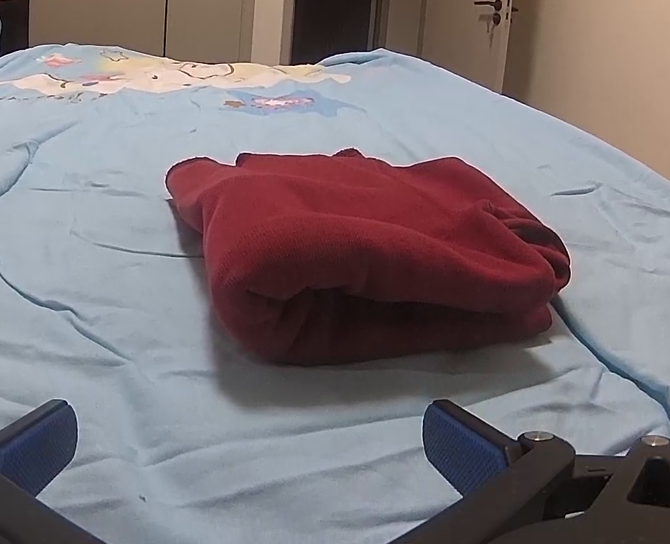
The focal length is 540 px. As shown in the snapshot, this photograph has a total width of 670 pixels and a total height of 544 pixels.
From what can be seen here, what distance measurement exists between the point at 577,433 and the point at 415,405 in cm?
8.7

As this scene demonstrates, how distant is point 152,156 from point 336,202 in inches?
12.82

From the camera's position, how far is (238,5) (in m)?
2.662

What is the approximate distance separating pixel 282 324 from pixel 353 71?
1387 millimetres

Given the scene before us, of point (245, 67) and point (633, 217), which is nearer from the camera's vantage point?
point (633, 217)

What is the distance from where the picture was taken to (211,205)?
277 millimetres

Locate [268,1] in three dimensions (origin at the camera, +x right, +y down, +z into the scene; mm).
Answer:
(-323, -1481, 2687)

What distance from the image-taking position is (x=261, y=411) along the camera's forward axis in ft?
0.740

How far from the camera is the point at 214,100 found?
0.930 metres

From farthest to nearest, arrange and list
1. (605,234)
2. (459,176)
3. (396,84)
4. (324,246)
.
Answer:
1. (396,84)
2. (605,234)
3. (459,176)
4. (324,246)

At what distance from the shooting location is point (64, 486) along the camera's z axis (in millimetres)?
171

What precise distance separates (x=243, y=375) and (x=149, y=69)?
4.553ft

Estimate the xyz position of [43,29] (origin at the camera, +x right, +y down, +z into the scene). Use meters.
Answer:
(-1.579, -1.379, 2.480)

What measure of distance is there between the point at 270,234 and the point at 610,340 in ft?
0.790

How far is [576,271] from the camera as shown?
1.352ft

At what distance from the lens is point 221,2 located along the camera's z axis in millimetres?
2639

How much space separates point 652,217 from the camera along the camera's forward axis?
1.839 feet

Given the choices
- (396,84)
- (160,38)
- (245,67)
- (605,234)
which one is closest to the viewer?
(605,234)

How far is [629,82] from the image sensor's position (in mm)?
1860

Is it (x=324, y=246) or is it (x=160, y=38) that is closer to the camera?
(x=324, y=246)

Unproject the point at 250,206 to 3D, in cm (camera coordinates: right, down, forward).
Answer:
(-4.1, -3.2, 26.0)

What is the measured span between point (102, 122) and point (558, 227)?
0.599 metres
